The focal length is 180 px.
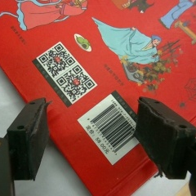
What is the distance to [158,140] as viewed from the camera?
0.080m

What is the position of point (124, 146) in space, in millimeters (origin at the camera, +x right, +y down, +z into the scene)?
(15, 27, 102)

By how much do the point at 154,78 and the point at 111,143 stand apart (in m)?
0.054

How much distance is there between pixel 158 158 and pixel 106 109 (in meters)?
0.040

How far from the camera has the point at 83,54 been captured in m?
0.121

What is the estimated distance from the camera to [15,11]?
0.413ft

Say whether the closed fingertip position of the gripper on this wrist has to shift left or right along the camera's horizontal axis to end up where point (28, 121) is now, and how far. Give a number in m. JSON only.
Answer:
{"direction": "left", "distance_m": 0.025}

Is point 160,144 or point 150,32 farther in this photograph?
point 150,32

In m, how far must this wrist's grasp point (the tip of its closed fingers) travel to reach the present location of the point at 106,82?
0.019

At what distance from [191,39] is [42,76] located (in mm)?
116

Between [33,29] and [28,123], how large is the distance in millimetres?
84

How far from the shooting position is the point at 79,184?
0.099m

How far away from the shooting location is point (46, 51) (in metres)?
0.117

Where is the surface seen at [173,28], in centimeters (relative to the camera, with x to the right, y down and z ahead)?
(5.8, -5.4, 14.5)

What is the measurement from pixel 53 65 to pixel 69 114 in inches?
1.38

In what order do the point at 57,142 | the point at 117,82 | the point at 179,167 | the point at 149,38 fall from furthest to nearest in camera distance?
the point at 149,38 → the point at 117,82 → the point at 57,142 → the point at 179,167

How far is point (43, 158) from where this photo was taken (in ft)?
0.358

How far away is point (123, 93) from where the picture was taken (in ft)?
0.377

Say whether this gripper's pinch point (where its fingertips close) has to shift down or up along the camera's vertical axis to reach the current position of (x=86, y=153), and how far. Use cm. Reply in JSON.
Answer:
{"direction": "down", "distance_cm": 2.3}

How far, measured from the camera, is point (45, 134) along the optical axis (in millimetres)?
86

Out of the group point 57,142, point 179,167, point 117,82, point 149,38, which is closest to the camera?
point 179,167

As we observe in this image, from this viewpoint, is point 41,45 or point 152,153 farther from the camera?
point 41,45

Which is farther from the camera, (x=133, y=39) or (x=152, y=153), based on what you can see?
(x=133, y=39)

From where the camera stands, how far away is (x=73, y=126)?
0.330ft

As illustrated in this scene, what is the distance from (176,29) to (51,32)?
0.318 feet

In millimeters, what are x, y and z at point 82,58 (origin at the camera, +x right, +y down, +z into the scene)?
(-11, -27, 120)

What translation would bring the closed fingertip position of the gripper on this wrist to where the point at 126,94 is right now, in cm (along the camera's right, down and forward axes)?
(2.1, -1.0, 0.1)
